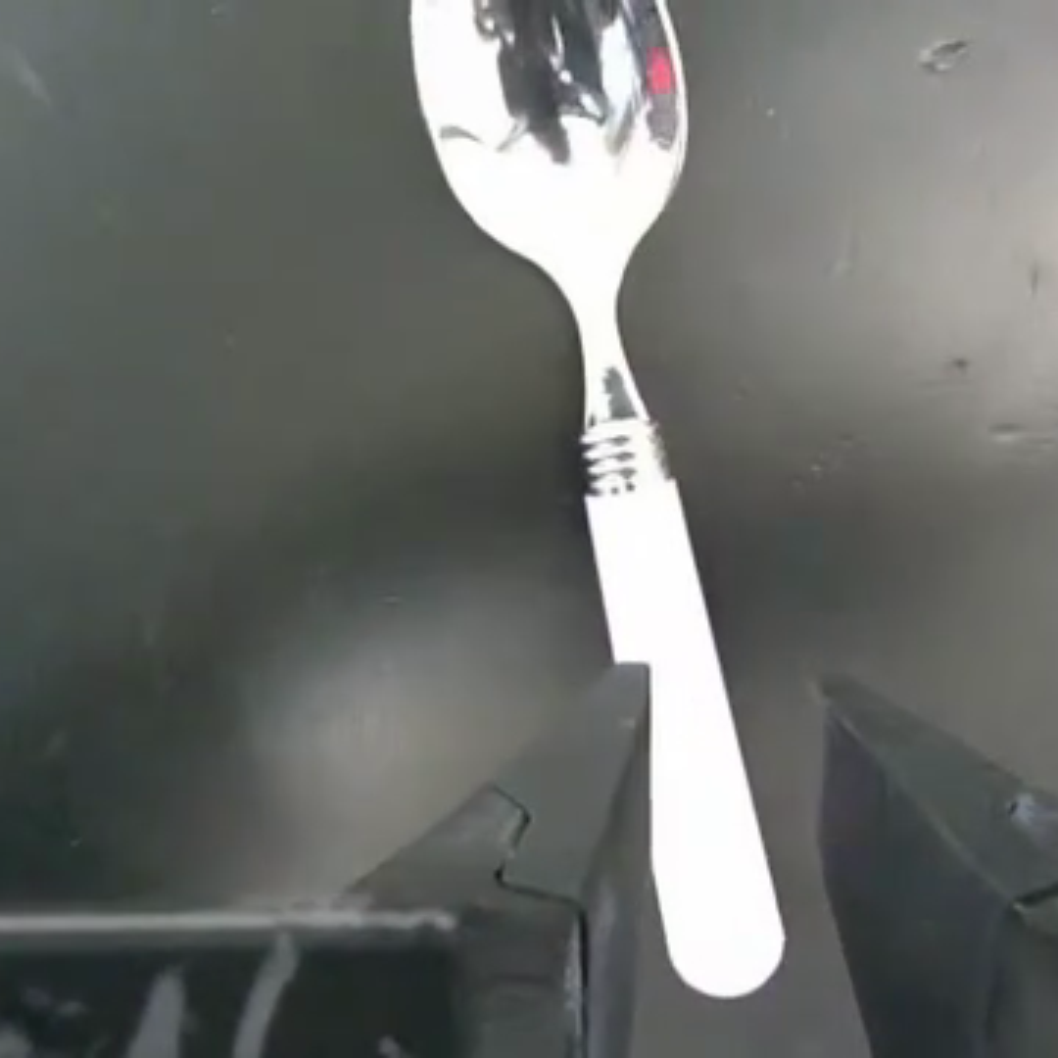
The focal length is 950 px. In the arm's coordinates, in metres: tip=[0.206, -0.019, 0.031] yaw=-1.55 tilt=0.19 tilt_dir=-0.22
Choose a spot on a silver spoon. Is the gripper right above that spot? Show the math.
Silver spoon: pixel (553, 92)
Going straight down, the gripper lands at: (704, 637)
Gap right in the image ≈ -0.020 m
Gap up in the image ≈ 0.074 m
Image right, in the arm's axes = (cos(yaw), sin(yaw)) = (cos(-1.55), sin(-1.55)) = (0.021, -1.000)
Image up, in the arm's axes = (-sin(yaw), cos(yaw)) = (1.000, 0.021)
Move = gap right * image right + gap up * image up = -0.020 * (0.021, -1.000) + 0.074 * (1.000, 0.021) = (0.074, 0.022) m
Target = tip + move = (0.206, -0.019) + (0.074, 0.022) = (0.280, 0.003) m
Distance to move = sqrt(0.074^2 + 0.022^2) = 0.077 m
Lined up (within 0.02 m)? 0.077 >= 0.02, so no
